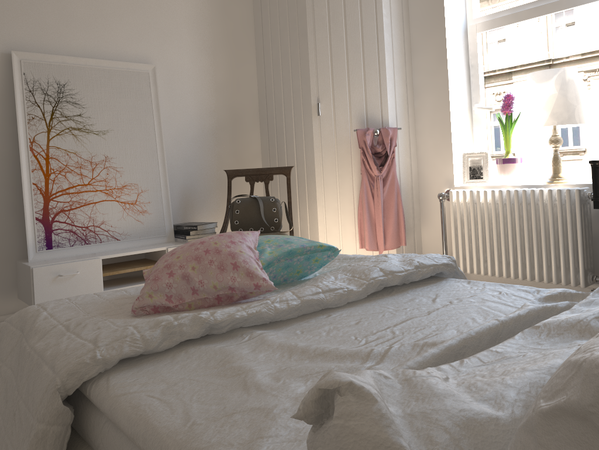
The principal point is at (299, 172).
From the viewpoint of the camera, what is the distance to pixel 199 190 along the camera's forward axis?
3.62 meters

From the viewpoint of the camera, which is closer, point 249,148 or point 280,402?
point 280,402

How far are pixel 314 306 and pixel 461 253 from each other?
7.13 feet

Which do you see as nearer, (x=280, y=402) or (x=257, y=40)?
(x=280, y=402)

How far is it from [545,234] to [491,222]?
0.34 meters

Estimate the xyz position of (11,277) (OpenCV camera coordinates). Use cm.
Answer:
(-159, 58, 285)

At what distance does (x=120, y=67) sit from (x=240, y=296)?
7.80 feet

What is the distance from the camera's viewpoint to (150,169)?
3.28 meters

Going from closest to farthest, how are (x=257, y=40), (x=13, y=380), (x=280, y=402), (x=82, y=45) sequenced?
1. (x=280, y=402)
2. (x=13, y=380)
3. (x=82, y=45)
4. (x=257, y=40)

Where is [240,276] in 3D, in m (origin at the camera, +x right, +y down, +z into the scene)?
(-0.15, 0.27, 1.33)

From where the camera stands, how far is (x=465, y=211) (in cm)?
320

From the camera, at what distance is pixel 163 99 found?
3.47m

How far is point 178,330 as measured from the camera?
107 cm

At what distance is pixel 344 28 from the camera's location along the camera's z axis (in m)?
3.50

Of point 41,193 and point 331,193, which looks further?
point 331,193

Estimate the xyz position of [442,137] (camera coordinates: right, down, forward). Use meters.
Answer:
(0.97, -0.24, 3.49)

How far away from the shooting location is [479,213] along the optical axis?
3125 millimetres

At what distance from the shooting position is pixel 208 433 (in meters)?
0.71

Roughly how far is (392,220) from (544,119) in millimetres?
1117

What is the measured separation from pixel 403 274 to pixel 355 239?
1999 mm

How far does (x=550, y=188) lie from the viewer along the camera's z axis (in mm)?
2811

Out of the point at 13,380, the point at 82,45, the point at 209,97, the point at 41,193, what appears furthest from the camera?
the point at 209,97

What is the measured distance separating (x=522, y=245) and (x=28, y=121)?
9.41 ft
